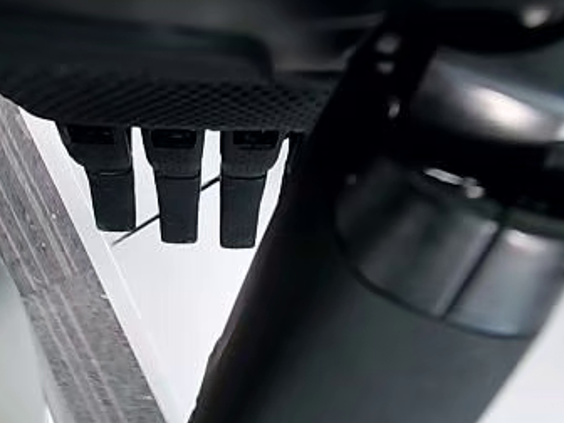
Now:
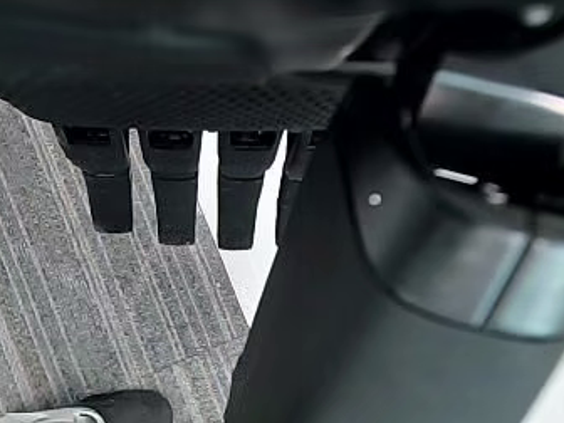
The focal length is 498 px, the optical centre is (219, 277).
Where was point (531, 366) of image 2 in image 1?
on the gripper
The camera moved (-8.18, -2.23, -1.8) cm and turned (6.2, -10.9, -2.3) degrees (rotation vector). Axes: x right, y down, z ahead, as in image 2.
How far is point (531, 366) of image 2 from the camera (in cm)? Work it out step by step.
Match in image 1: it moves with the camera, so can't triangulate
Depth by eye ≈ 4.2 cm
